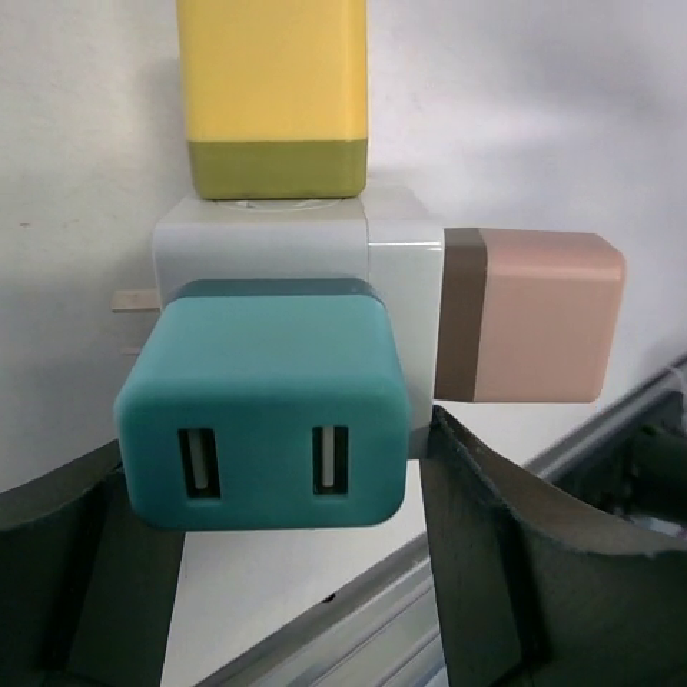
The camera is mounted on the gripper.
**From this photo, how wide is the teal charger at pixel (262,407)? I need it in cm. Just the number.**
4

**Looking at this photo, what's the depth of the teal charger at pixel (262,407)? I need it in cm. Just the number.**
8

